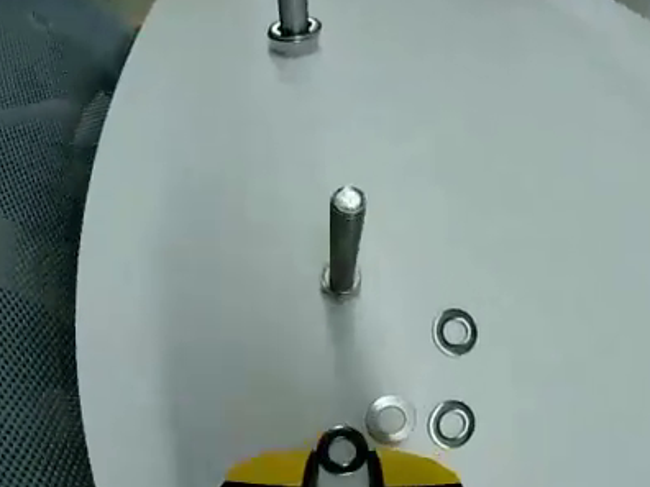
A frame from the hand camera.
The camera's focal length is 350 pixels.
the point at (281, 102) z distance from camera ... 19.8 cm.
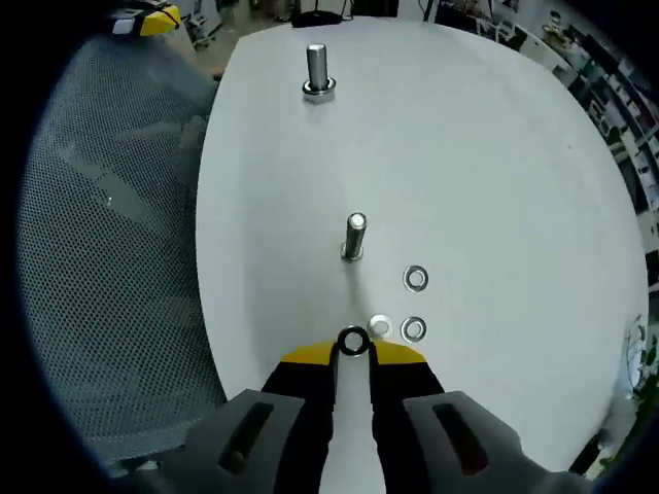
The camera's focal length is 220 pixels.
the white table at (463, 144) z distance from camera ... 19.3 cm.
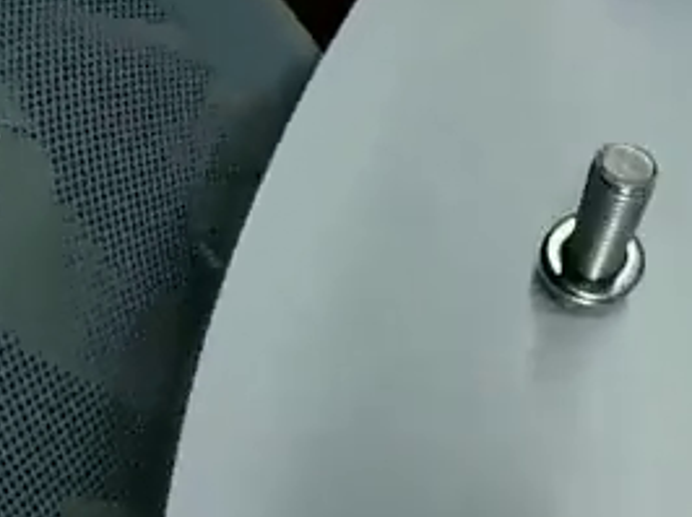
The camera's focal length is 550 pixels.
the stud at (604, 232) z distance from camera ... 15.6 cm.
